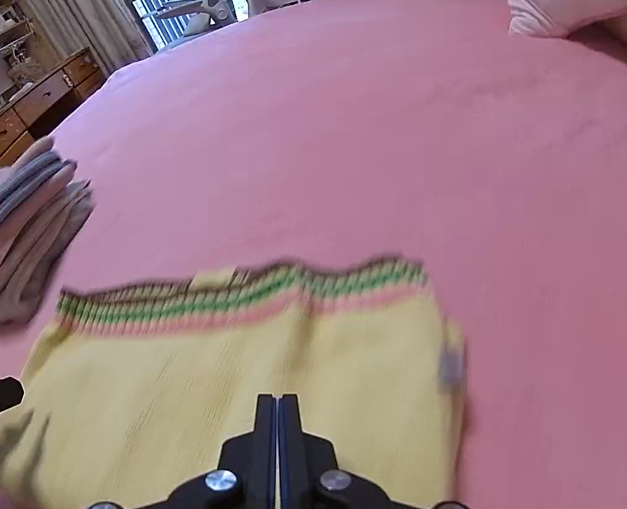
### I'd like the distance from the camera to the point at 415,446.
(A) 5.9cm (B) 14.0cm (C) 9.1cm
B

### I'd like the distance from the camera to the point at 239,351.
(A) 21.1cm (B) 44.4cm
A

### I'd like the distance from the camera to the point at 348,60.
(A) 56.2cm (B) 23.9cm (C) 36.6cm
A

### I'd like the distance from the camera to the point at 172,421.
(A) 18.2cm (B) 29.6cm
A

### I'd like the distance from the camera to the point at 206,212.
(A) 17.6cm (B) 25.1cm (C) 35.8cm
C

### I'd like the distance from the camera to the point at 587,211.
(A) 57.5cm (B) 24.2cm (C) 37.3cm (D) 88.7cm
B

